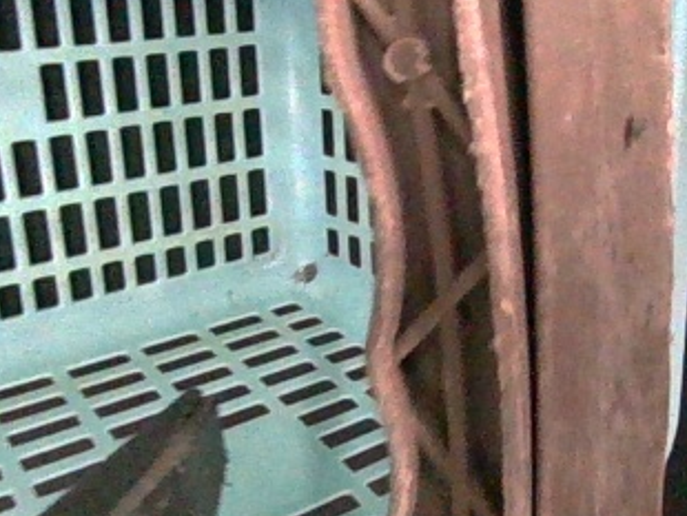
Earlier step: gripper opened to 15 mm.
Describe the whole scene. A light teal plastic basket with rows of rectangular slots fills much of the view. On the right is a long brown object with wavy edges and crossing ribs, beside a flat brown surface. A dark pointed tip, probably part of the gripper, pokes in at the lower left.
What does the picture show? It shows a close view into a slotted teal plastic basket, with a brown ribbed object standing upright on the right.
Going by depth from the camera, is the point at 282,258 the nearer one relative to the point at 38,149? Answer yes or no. No
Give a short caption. Brown ribbed object in a teal basket
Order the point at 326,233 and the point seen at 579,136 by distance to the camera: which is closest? The point seen at 579,136
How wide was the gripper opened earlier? 15 mm
